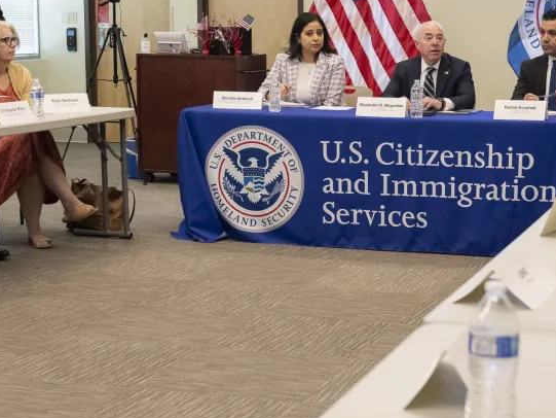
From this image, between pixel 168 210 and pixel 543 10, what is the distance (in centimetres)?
266

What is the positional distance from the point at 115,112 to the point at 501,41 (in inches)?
139

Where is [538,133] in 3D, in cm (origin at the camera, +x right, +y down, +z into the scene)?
(127, -37, 548)

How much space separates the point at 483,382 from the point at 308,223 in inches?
177

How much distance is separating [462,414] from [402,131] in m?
4.21

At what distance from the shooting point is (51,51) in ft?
36.4

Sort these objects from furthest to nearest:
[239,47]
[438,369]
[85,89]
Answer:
[85,89] > [239,47] > [438,369]

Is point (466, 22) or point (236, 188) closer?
point (236, 188)

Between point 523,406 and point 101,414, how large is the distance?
6.89ft

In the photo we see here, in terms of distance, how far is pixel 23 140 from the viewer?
6096 mm

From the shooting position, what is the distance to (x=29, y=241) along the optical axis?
6.31 meters

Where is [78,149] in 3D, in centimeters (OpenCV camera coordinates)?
(-174, -51, 1031)

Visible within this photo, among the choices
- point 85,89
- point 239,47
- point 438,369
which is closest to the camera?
point 438,369

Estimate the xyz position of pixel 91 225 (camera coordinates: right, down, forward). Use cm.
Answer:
(-102, 10, 646)

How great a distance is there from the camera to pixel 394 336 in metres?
4.29

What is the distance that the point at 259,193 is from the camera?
6.10 m

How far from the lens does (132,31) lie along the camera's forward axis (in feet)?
35.7

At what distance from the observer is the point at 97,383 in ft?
12.4

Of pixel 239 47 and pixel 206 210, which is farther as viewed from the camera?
pixel 239 47

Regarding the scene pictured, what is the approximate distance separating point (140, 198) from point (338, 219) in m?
2.16

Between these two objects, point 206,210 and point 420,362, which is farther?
point 206,210

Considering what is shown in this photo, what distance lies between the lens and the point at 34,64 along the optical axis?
11011mm

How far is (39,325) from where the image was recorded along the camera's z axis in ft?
14.9
